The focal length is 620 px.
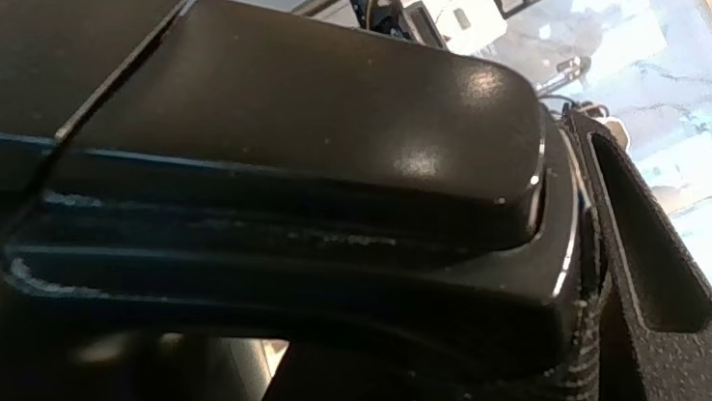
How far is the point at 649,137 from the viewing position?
63.46 inches

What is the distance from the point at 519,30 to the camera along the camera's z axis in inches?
65.50

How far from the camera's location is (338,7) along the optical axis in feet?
4.607

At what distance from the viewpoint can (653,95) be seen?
5.227 feet

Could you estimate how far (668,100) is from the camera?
1582mm

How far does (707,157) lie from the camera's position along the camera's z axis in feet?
5.131

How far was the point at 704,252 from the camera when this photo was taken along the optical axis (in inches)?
46.93

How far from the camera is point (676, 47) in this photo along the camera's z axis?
1550 millimetres
